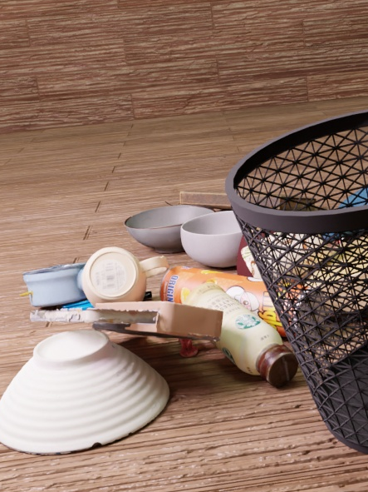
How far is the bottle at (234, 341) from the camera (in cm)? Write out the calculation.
Opposite edges: (183, 290), (285, 384)
Actual size across the view ≈ 15.1 cm
Apparent size = √((285 - 183)² + (384 - 290)²) = 139 px
Focal length ≈ 760 px
Distance from the camera = focal length × actual size / apparent size = 760 × 15.1 / 139 = 82.6 cm
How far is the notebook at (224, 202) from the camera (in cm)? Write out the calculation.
Opposite edges: (179, 198), (314, 206)
Actual size across the view ≈ 24.4 cm
Apparent size = √((314 - 179)² + (206 - 198)²) = 135 px
Distance from the camera = focal length × actual size / apparent size = 760 × 24.4 / 135 = 137.4 cm
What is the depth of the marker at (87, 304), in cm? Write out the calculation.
Opposite edges: (59, 308), (152, 294)
Actual size across the view ≈ 12.8 cm
Apparent size = √((152 - 59)² + (308 - 294)²) = 94 px
Distance from the camera = focal length × actual size / apparent size = 760 × 12.8 / 94 = 103.5 cm
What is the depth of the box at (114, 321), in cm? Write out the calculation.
Opposite edges: (33, 310), (222, 325)
Actual size across the view ≈ 20.3 cm
Apparent size = √((222 - 33)² + (325 - 310)²) = 190 px
Distance from the camera = focal length × actual size / apparent size = 760 × 20.3 / 190 = 81.2 cm
